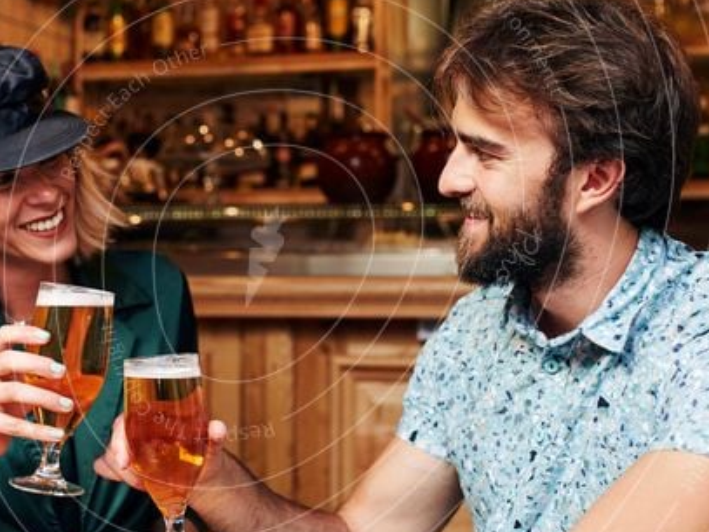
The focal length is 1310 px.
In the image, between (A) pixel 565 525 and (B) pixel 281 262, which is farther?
(B) pixel 281 262

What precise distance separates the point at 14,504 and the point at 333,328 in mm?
1159

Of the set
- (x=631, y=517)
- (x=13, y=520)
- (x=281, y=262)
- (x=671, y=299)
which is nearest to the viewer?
(x=631, y=517)

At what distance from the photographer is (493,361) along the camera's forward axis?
1481mm

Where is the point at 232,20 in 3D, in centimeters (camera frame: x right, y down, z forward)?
(-42, -84, 450)

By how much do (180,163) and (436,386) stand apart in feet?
9.12

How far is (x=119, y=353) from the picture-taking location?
5.98 feet

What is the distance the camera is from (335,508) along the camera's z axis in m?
2.70

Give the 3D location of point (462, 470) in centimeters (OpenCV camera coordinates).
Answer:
(12, 23, 149)

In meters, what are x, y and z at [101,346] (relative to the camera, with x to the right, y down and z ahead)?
(-0.25, 0.08, 1.31)

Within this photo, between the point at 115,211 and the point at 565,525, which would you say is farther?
the point at 115,211

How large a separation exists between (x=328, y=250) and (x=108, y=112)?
143 cm

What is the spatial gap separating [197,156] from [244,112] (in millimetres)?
601

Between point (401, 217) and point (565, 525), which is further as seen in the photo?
point (401, 217)

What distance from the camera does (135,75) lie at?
4441 mm

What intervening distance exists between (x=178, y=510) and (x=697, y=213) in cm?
356

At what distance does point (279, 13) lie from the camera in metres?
4.48

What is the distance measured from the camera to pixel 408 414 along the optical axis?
5.06ft

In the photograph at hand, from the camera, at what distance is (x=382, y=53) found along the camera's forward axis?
4.68 metres

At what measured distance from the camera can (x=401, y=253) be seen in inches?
119

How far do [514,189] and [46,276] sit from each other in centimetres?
70

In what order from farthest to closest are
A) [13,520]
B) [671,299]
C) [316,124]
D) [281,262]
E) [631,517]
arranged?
[316,124] → [281,262] → [13,520] → [671,299] → [631,517]

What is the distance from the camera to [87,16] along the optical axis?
4.87 metres
